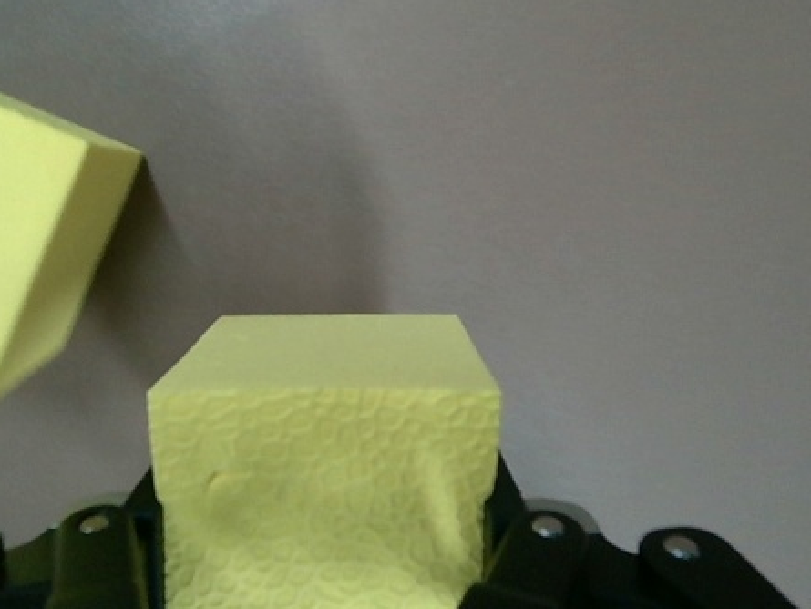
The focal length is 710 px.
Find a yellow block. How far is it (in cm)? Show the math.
Position in the image: (323, 443)
Endpoints: (155, 484), (492, 484)
Apparent span = 492 − 155 = 337 px
Real span ≈ 5.8 cm
Distance = focal length × real span ÷ apparent span = 710 × 5.8 ÷ 337 = 12.2 cm
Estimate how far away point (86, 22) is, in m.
0.20
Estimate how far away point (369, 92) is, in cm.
21.5
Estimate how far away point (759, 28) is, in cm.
23.0
